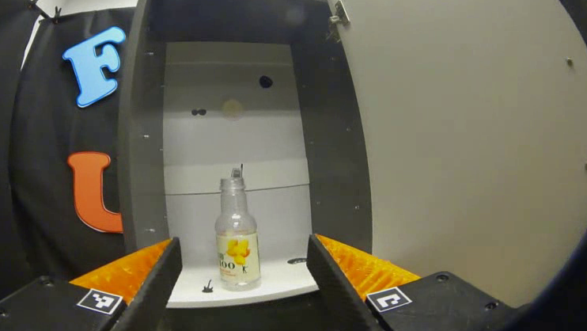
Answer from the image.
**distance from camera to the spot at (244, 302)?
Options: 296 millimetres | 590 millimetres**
296 millimetres

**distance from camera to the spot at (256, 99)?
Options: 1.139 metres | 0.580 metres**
0.580 metres

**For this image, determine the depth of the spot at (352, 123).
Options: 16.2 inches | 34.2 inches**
16.2 inches

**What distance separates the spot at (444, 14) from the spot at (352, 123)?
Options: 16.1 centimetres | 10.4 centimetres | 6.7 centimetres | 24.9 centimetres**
24.9 centimetres

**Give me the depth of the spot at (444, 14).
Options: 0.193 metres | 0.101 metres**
0.193 metres

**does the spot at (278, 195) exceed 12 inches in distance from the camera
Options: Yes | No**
Yes

